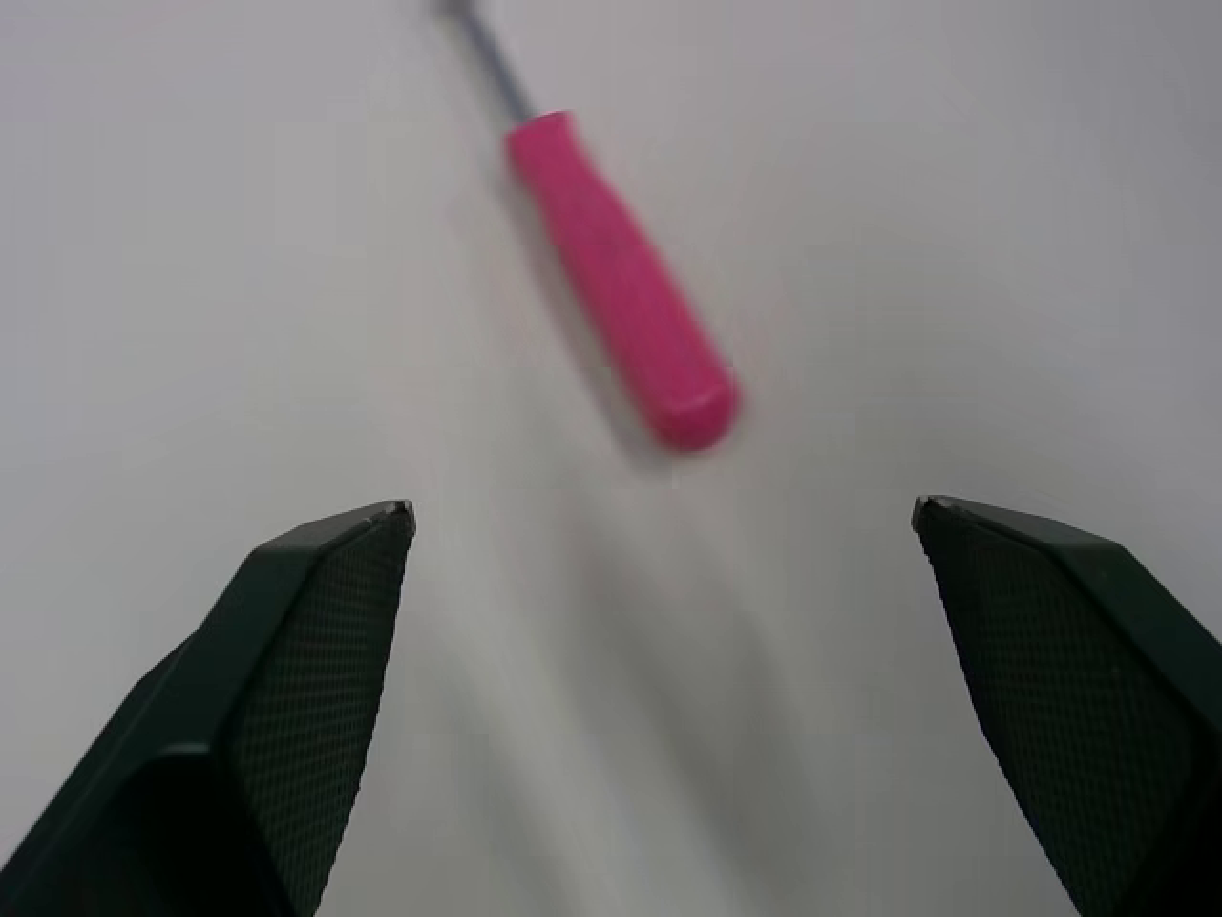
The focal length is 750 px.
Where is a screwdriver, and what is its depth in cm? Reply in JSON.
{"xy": [680, 386], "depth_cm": 15.9}
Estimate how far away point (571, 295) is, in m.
0.183
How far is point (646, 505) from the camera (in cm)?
16.4
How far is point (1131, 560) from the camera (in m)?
0.070
